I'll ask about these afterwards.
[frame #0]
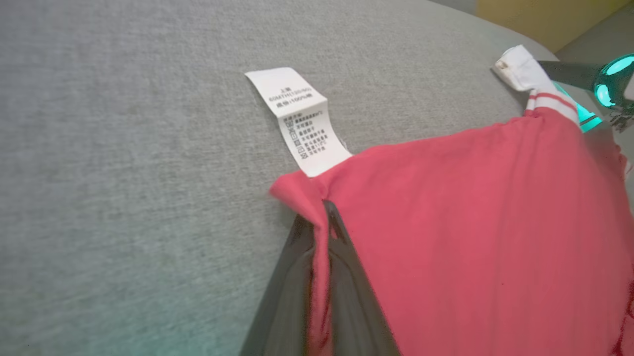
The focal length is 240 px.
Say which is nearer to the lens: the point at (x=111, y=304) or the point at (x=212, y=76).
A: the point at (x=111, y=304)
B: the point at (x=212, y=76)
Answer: A
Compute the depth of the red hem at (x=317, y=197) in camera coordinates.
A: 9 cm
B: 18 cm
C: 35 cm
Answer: A
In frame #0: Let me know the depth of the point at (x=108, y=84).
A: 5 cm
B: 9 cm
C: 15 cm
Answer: B
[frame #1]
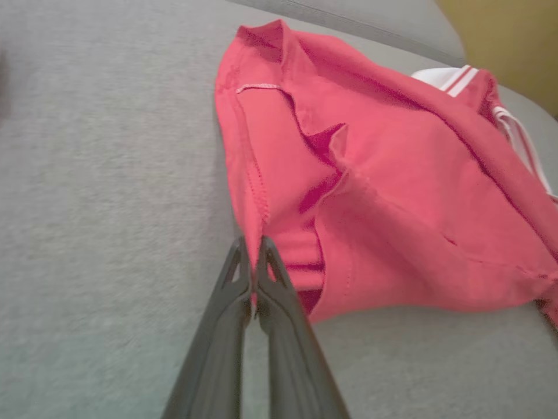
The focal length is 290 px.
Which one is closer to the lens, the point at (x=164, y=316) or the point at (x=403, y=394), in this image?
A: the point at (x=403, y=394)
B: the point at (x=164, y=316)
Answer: B
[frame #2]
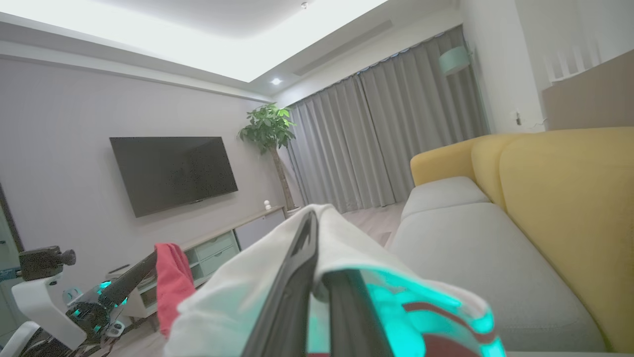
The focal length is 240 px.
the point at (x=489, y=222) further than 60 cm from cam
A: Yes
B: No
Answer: A
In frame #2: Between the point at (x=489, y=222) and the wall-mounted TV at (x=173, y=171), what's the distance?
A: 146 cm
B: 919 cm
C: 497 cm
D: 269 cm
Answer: D
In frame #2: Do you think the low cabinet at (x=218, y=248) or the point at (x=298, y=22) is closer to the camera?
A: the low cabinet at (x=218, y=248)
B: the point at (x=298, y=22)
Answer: A
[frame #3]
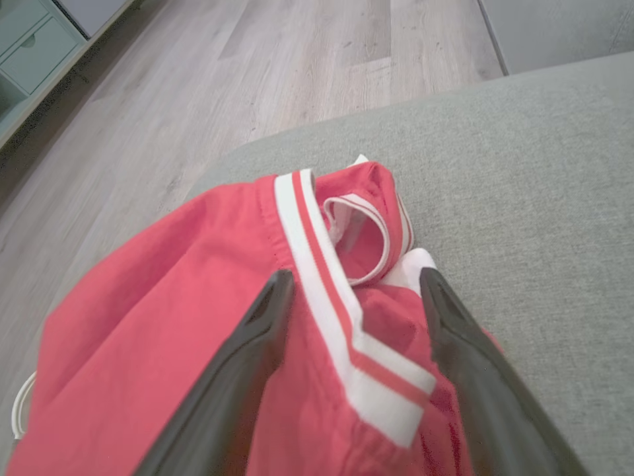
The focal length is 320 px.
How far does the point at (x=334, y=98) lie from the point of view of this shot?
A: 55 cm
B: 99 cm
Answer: B
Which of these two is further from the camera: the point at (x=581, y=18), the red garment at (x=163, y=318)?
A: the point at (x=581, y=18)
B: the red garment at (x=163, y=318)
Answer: A
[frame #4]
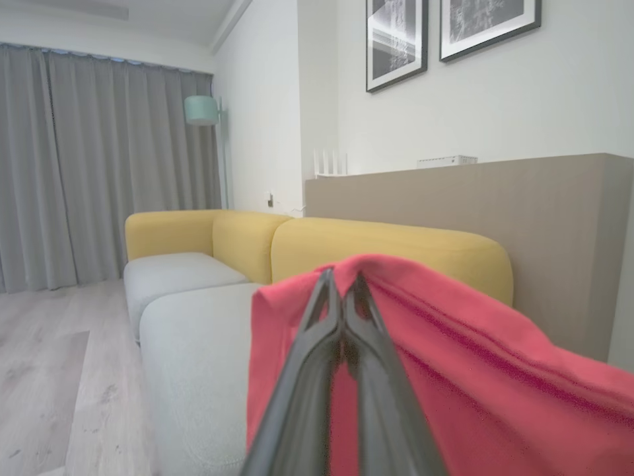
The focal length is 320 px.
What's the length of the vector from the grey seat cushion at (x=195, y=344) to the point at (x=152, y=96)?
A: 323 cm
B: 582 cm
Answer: A
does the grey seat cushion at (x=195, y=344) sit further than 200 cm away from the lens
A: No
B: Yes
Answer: A
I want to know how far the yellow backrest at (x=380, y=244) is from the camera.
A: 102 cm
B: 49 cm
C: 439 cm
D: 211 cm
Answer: A
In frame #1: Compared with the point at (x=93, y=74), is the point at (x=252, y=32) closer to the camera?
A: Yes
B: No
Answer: B
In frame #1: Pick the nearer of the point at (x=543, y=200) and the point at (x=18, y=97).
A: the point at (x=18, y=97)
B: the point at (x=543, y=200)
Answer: A
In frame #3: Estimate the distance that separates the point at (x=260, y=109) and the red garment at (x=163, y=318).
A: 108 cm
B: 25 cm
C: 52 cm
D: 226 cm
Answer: A
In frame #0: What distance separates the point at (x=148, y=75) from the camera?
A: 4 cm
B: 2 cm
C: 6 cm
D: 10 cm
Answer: D
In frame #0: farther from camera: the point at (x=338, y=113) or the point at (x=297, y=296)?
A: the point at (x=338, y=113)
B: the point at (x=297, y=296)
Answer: A
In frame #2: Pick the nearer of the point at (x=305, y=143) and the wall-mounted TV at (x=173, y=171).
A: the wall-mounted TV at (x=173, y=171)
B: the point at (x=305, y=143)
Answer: A
